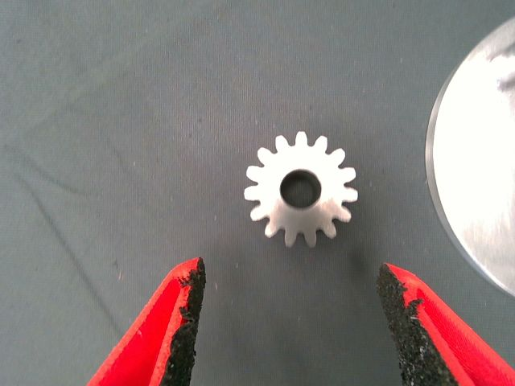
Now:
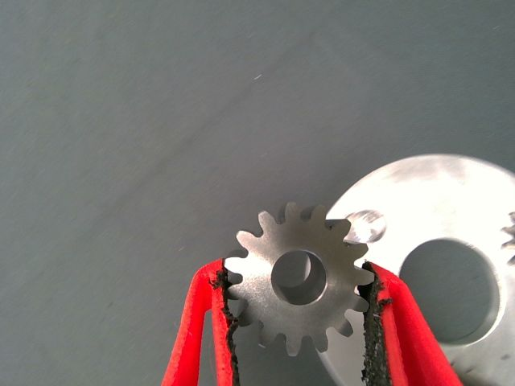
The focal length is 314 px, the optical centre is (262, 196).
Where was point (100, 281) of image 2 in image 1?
[197, 96]
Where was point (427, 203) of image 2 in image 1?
out of view
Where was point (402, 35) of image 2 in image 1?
out of view
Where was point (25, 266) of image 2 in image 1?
[111, 69]
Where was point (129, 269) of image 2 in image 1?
[231, 89]
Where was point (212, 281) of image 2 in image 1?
on the gripper
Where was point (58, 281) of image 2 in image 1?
[147, 91]
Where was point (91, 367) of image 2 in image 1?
[177, 188]
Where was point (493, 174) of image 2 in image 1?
out of view
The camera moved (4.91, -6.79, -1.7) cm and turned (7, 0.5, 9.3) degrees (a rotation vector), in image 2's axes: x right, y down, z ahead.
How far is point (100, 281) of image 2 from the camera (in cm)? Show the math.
Same point in image 1: (197, 96)
Lens distortion: small
With the camera's turn undone = (197, 96) rotated by (-7, -0.5, -9.3) degrees = (184, 148)
Parallax in y = 148 - 281 = -133 px
Pixels from centre = 148 - 196 = -48 px
Depth = (focal length * move down - pixels from centre * move ahead) / parallax = (314 * (-6.79) - (-48) * (-1.7)) / (-133) = (-2132.06 - 81.6) / (-133) = -2213.66 / (-133) = 16.6 cm
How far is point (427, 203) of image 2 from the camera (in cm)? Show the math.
Same point in image 1: out of view, so can't triangulate
Depth by eye ~ 15.7 cm
